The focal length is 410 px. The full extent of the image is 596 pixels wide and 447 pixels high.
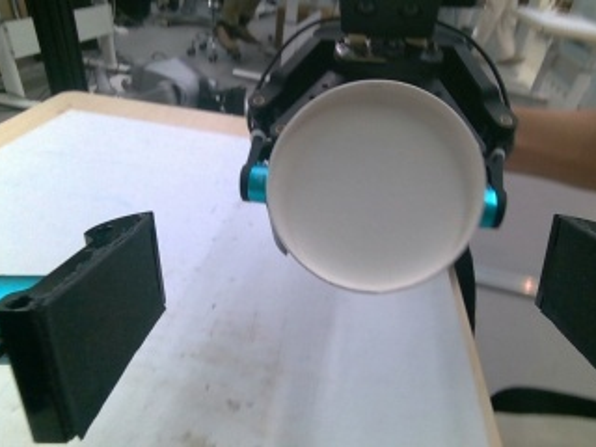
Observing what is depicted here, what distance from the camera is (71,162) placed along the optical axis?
0.462m

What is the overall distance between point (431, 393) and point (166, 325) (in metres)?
0.194

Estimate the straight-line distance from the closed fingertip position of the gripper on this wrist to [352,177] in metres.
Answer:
0.044

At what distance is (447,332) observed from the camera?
322mm

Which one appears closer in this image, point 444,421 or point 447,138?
point 447,138

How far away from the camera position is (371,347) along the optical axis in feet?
0.991

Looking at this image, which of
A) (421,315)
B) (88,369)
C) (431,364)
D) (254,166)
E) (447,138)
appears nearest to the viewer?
(88,369)

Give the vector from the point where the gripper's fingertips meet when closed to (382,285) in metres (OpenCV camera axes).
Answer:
(0.017, 0.015, 0.031)

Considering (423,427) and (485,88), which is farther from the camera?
(423,427)

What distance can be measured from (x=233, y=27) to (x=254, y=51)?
0.314 m

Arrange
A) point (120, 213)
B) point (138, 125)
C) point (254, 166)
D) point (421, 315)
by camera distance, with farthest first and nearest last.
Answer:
point (138, 125) > point (120, 213) > point (421, 315) > point (254, 166)

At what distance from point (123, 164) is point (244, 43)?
315.3 centimetres

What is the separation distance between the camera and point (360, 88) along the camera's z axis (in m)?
0.144

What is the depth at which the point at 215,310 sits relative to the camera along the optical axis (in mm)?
314

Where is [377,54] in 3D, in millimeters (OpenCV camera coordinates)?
(35, -75, 178)

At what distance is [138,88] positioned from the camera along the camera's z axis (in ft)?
6.341

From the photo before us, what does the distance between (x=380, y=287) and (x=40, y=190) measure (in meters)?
0.397

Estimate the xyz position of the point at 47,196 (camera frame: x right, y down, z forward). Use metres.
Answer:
(-0.247, -0.027, 0.407)

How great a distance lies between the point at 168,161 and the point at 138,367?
28.4cm

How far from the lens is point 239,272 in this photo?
0.350 metres

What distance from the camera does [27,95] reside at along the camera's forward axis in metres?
1.977

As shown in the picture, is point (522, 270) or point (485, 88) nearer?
point (485, 88)

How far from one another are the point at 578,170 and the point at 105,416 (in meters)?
0.372

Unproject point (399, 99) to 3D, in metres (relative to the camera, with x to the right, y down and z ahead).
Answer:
(0.037, -0.045, 0.144)

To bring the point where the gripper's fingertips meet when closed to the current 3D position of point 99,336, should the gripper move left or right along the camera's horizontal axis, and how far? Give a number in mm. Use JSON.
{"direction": "left", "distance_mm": 48}

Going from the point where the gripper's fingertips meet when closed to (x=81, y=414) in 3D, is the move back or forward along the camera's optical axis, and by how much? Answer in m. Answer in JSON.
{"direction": "back", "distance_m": 0.047}

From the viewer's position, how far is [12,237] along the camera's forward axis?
1.162 feet
